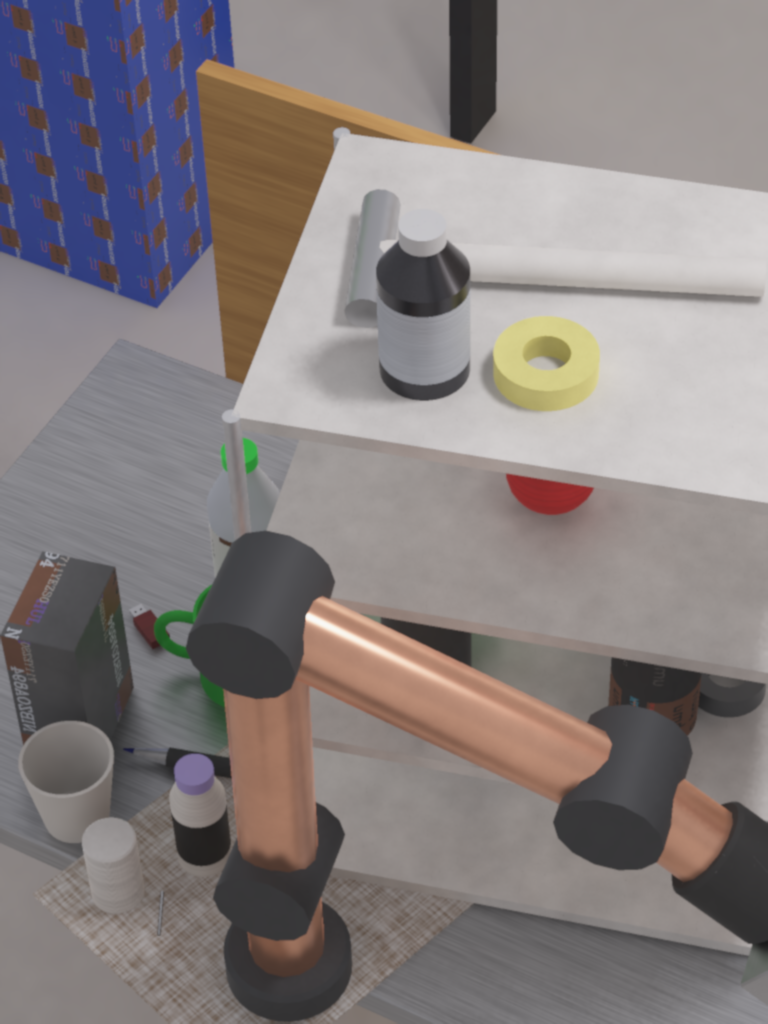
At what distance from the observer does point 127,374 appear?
2.46 meters

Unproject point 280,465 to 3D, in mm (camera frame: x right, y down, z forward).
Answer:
(-94, -42, 2377)

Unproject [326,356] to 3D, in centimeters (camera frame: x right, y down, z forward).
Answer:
(-3.8, -10.3, 173.6)

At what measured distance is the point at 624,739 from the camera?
1.71 metres

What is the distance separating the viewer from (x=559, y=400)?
5.547 ft

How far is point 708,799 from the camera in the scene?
173.2cm

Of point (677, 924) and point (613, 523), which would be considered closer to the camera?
point (613, 523)

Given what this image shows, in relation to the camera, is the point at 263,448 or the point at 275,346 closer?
the point at 275,346

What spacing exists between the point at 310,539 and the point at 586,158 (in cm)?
208.5

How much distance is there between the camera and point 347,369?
1.73 metres

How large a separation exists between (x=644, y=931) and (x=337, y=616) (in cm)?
48.8

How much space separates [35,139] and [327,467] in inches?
68.32

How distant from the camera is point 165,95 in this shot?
3.44 meters

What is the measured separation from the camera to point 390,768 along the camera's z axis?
213.0cm

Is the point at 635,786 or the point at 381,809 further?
the point at 381,809

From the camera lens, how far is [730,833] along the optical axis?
1722 millimetres

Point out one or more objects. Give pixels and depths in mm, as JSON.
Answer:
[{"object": "plug", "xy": [145, 624], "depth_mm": 2243}, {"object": "hammer", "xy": [546, 265], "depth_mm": 1757}]

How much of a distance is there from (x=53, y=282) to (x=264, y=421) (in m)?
2.04
